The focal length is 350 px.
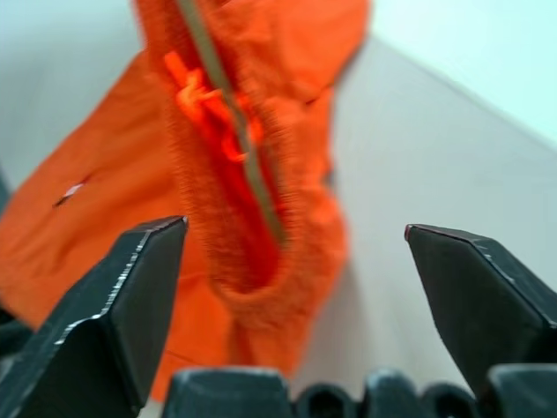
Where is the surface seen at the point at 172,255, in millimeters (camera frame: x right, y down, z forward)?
(-27, 12, 89)

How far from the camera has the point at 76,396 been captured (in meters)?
0.054

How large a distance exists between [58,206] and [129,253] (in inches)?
9.19

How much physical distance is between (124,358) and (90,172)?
0.249 meters

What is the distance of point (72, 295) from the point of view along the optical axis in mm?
60

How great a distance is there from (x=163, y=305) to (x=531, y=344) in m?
0.073

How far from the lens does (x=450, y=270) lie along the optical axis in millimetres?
82

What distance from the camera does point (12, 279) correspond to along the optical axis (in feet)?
0.781

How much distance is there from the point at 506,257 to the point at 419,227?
3.1cm

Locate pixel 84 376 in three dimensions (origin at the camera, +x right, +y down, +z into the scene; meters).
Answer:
(-0.031, 0.027, 0.055)

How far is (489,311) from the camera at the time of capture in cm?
6.8

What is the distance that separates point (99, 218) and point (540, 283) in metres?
0.262

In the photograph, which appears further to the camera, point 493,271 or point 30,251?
point 30,251

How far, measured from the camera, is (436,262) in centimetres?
8.9

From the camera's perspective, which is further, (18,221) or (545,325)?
(18,221)

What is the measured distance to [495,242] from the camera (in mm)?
75

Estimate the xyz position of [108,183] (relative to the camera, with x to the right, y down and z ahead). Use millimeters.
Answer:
(-129, -19, 262)

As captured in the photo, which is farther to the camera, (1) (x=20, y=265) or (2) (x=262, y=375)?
(1) (x=20, y=265)

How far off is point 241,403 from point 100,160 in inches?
10.64

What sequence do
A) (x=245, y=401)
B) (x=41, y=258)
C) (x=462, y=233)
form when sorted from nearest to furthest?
1. (x=245, y=401)
2. (x=462, y=233)
3. (x=41, y=258)

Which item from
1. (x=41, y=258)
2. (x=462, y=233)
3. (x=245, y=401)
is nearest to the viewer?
(x=245, y=401)

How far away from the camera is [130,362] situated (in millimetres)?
62

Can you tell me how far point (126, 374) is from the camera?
6.2cm
